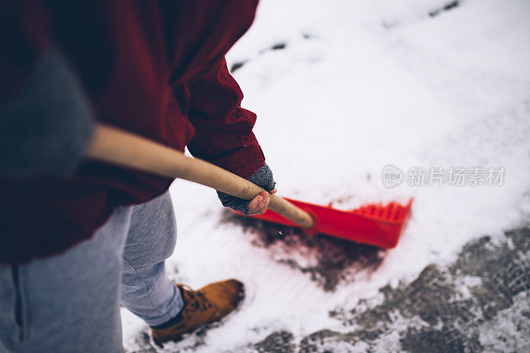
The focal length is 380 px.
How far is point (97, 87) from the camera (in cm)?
47.5
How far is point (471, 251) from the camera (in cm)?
125.6
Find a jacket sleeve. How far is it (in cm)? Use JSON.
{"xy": [223, 124], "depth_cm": 76.6}
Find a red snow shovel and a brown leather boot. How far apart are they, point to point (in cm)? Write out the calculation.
Red snow shovel: pixel (230, 183), depth ≈ 78.1 cm
Brown leather boot: pixel (201, 308), depth ≈ 116.8 cm
Gap in the image plane ≈ 41.4 cm
Depth gap = 116.8 - 78.1 = 38.7 cm
Straight-line distance = √(gap in the image plane² + depth gap²) = √(41.4² + 38.7²) = 56.7 cm
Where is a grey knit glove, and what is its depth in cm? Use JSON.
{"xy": [256, 179], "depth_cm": 90.2}
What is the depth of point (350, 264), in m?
1.291
